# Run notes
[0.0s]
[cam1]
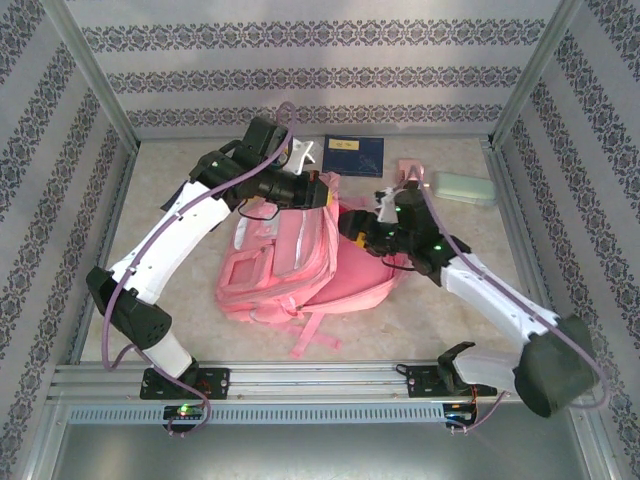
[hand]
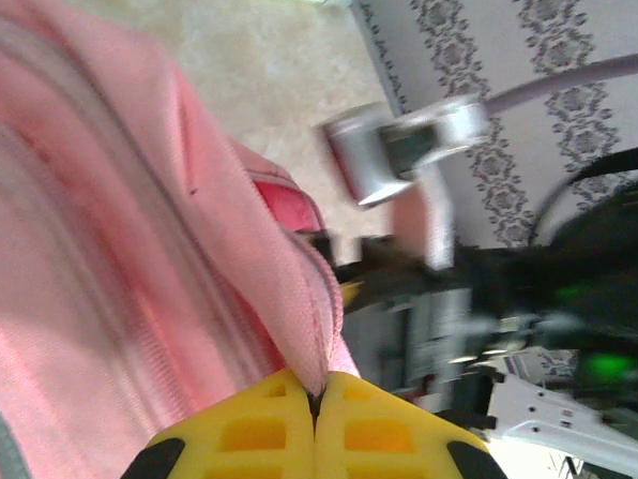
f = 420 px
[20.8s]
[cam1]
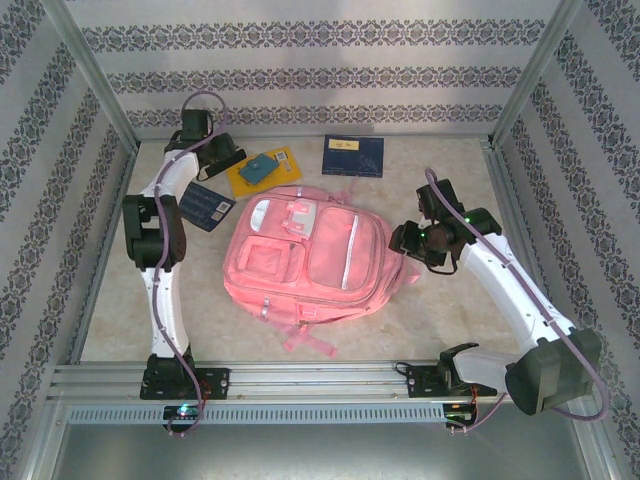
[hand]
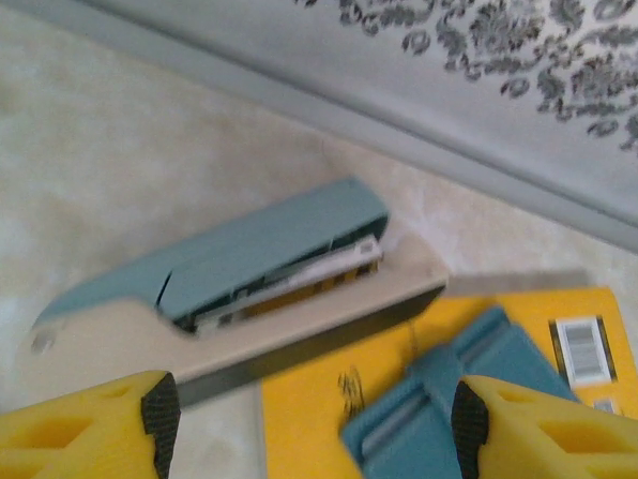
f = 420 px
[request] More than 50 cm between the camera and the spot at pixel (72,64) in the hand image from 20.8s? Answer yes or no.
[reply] No.
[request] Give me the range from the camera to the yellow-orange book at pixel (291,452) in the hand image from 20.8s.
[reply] 17.5 cm.
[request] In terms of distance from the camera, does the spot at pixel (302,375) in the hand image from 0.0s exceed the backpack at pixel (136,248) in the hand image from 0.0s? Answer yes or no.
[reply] No.
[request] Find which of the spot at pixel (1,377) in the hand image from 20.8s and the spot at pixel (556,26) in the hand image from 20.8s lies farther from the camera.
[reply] The spot at pixel (556,26) in the hand image from 20.8s.
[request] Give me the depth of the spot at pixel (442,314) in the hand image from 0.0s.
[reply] 16.4 cm.
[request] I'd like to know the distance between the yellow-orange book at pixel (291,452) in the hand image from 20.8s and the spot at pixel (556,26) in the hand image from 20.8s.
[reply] 22.0 cm.
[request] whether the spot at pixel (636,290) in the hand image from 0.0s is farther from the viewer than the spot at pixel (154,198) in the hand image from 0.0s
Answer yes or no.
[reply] Yes.
